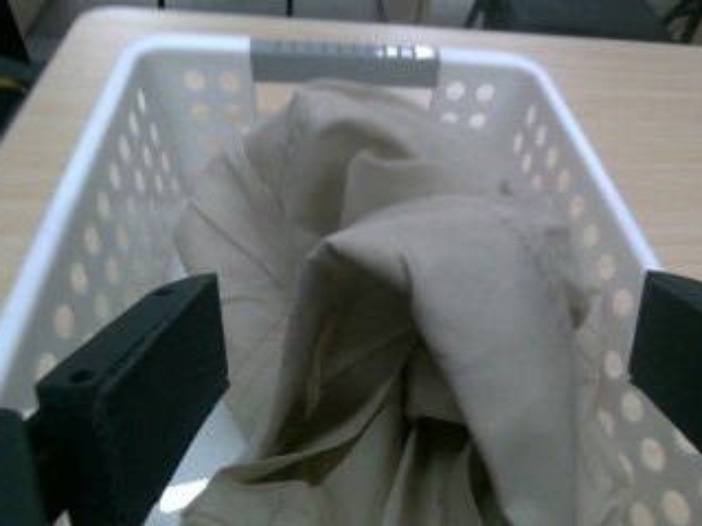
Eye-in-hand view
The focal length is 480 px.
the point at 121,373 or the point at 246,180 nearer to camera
The point at 121,373 is closer to the camera.
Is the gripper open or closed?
The gripper is open.
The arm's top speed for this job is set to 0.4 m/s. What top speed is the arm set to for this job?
The arm's top speed is set to 0.4 m/s.
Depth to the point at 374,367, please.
Roughly 4.0 inches from the viewpoint.
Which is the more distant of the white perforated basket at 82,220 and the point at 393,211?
Looks like the white perforated basket at 82,220.
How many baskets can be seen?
There is one basket.
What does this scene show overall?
A crumpled beige piece of fabric lies in a white plastic basket with round holes in its sides. The basket sits on a light wood-look tabletop, and dark gripper fingers are visible at the left and right edges.
